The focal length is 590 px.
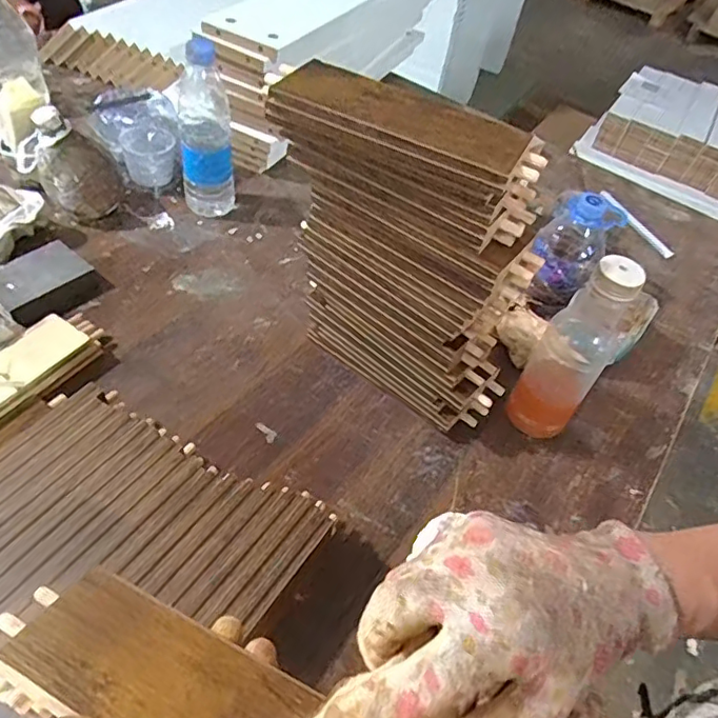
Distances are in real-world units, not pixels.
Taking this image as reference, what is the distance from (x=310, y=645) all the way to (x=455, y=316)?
0.29m

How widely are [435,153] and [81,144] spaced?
48.5 cm

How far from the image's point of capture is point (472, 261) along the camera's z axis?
438 millimetres

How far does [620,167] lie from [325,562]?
5.825 ft

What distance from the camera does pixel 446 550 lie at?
0.27 m

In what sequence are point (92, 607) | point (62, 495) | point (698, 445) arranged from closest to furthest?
point (92, 607), point (62, 495), point (698, 445)

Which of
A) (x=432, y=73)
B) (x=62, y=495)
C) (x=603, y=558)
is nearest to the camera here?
(x=603, y=558)

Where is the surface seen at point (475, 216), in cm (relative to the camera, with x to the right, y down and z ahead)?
(8.0, -9.8, 40.5)

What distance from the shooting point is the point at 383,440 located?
1.934ft

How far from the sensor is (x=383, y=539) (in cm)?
52.3

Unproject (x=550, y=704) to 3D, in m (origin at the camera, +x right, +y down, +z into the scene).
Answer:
(0.078, 0.142, 0.242)

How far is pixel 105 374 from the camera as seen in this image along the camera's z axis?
23.30 inches

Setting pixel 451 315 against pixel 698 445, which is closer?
pixel 451 315

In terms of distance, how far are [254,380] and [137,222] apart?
289 mm

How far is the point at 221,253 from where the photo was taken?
72.1cm

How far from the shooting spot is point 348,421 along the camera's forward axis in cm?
59.6

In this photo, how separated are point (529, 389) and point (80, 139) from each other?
1.866 feet

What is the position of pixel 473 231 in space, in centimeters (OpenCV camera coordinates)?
(8.0, -9.0, 41.5)

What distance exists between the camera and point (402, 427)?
0.60 meters

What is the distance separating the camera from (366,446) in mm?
581

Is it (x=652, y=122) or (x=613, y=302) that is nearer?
(x=613, y=302)

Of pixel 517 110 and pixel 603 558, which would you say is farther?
pixel 517 110

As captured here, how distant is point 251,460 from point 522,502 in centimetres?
25.9
